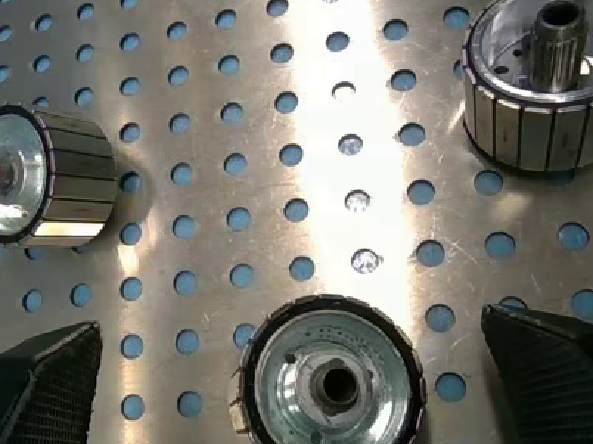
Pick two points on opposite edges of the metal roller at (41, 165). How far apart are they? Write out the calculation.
Real size ≈ 3.3 cm
Edge pixels: (39, 244), (44, 112)
Size in pixels = √((44 - 39)² + (244 - 112)²) = 132 px
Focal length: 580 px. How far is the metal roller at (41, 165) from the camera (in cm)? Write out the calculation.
Depth = focal length × real size / size in pixels = 580 × 3.3 / 132 = 14.5 cm
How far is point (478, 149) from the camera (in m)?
0.135
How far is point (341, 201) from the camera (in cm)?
14.1
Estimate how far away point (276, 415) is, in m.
0.111
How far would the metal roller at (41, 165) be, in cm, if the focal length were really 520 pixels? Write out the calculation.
Depth = focal length × real size / size in pixels = 520 × 3.3 / 132 = 13.0 cm
